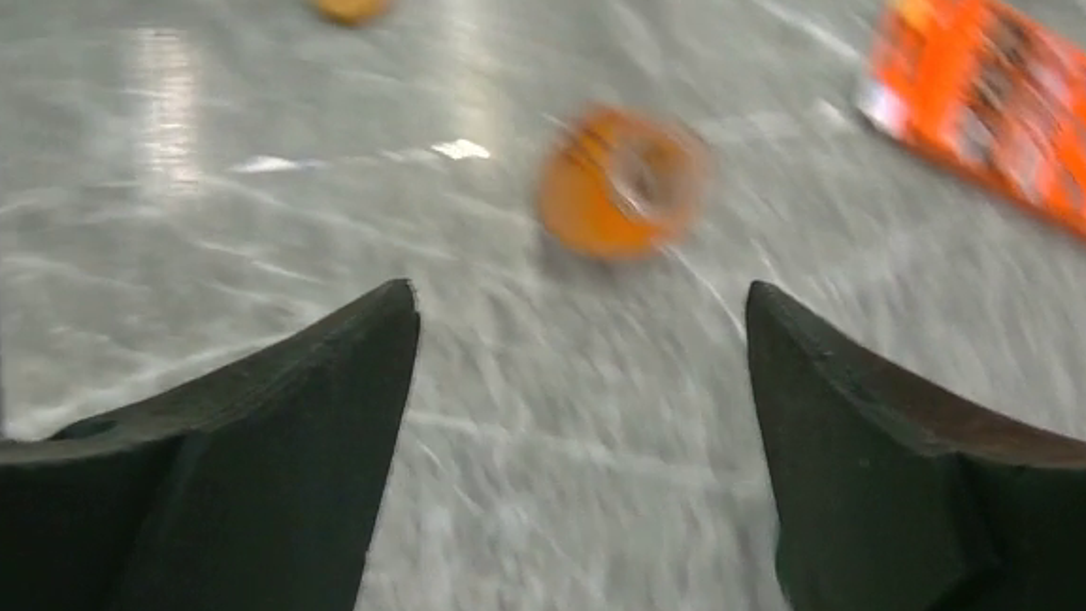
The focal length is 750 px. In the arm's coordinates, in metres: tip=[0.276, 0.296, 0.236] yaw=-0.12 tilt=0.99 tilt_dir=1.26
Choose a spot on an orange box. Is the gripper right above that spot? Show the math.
Orange box: pixel (973, 87)
Spot straight below the gripper: (472, 284)
Offset right in the image: about 0.281 m
Offset up in the image: about 0.112 m
Image right, in the arm's axes = (cos(yaw), sin(yaw)) = (cos(-0.12), sin(-0.12)) = (0.993, -0.120)
Image up, in the arm's axes = (-sin(yaw), cos(yaw)) = (0.120, 0.993)
Move = offset right * image right + offset up * image up = 0.281 * (0.993, -0.120) + 0.112 * (0.120, 0.993) = (0.292, 0.077) m
Goal = tip + move = (0.276, 0.296) + (0.292, 0.077) = (0.568, 0.373) m
Length of the move = sqrt(0.292^2 + 0.077^2) = 0.302 m
Lined up (within 0.02 m)? 0.302 >= 0.02, so no
